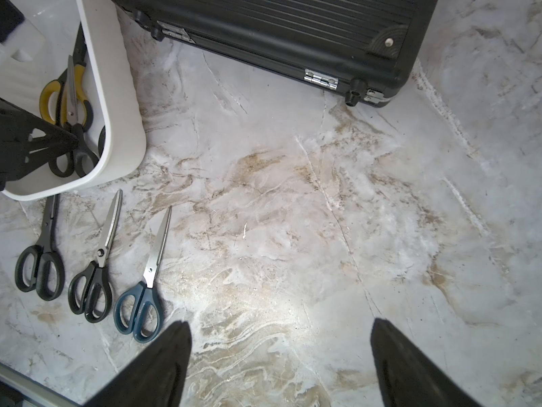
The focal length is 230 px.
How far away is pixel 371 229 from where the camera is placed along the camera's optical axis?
0.243 meters

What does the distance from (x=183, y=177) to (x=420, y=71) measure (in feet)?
0.933

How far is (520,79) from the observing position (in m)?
0.205

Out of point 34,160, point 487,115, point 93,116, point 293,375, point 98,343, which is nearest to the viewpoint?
point 487,115

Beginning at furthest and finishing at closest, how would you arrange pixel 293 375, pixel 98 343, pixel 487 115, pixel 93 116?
pixel 98 343
pixel 93 116
pixel 293 375
pixel 487 115

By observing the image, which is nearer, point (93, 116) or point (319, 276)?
point (319, 276)

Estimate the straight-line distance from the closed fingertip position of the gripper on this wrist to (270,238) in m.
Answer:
0.174

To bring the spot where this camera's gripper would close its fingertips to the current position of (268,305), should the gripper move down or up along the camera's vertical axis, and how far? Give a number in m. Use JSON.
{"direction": "down", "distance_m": 0.065}

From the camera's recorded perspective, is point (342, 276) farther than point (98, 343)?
No

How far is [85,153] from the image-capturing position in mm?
299

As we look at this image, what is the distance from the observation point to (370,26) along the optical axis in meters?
0.175

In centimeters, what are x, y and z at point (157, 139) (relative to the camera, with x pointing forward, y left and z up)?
(29.2, 14.1, 7.5)

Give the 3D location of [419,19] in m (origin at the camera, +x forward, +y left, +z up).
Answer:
(0.168, -0.114, 0.131)

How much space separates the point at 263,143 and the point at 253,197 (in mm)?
60

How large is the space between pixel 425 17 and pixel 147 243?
0.360m

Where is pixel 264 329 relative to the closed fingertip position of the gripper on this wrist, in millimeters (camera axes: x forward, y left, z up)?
(183, 12, -92)

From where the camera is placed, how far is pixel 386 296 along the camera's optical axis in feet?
0.803

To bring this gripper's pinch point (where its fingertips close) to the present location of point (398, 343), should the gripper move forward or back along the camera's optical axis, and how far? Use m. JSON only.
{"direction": "back", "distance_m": 0.020}

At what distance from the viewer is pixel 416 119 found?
0.227 metres

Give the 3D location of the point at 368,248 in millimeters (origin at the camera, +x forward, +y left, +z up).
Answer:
(245, -108, -46)

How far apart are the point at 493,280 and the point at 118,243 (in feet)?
1.448

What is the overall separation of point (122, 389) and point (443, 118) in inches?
11.62

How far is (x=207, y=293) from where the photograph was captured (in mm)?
292

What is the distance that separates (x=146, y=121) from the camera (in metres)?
0.294

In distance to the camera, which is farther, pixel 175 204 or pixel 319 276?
pixel 175 204

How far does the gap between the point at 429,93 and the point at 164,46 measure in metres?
0.305

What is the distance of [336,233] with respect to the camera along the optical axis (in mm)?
252
